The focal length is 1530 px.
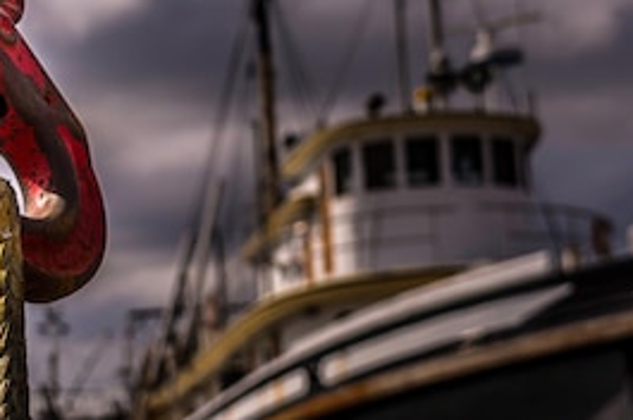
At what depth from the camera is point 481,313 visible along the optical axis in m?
13.0

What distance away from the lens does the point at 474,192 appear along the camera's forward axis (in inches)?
663

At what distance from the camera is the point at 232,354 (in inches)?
735

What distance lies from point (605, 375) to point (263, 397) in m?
3.53

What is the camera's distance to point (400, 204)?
16815mm

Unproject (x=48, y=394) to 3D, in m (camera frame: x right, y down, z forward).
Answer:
(-13.06, 9.01, 75.59)

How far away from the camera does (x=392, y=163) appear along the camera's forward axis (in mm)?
17022

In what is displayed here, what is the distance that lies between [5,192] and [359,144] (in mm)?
14907

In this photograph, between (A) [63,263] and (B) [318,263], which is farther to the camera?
(B) [318,263]

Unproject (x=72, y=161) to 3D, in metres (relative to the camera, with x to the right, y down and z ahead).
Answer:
(-0.38, -0.08, 2.38)

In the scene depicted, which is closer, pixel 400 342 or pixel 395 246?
pixel 400 342

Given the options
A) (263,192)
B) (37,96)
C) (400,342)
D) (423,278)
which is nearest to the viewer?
(37,96)

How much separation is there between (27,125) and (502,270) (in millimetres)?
10821

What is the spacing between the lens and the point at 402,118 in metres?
16.9

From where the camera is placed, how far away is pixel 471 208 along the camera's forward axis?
662 inches

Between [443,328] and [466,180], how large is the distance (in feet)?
13.6

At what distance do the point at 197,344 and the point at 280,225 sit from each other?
823cm

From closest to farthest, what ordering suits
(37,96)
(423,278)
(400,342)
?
(37,96) → (400,342) → (423,278)

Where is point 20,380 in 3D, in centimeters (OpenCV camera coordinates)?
(-44, 25, 231)

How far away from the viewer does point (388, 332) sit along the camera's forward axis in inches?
526

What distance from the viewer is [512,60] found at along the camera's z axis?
18261mm

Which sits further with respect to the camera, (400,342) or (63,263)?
(400,342)

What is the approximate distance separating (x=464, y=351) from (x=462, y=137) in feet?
15.5
